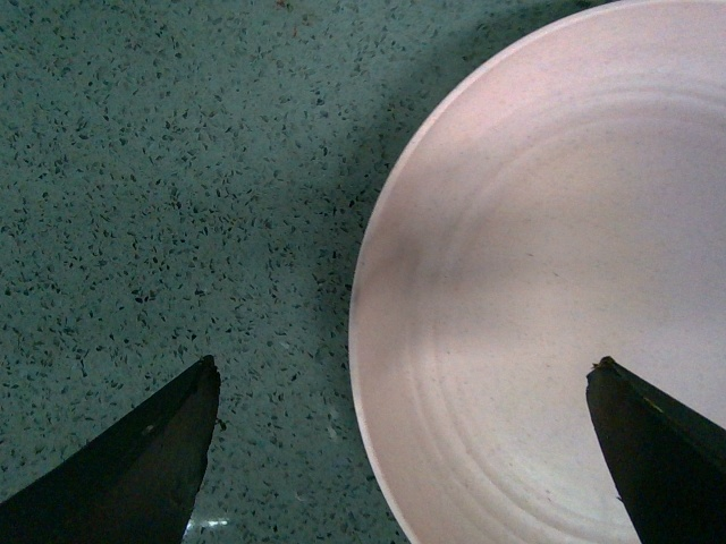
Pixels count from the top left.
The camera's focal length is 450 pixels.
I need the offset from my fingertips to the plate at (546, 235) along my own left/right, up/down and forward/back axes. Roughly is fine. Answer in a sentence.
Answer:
The displacement from the fingertips to the plate in the end-effector frame is 58 mm to the right, 1 mm up and 73 mm forward.
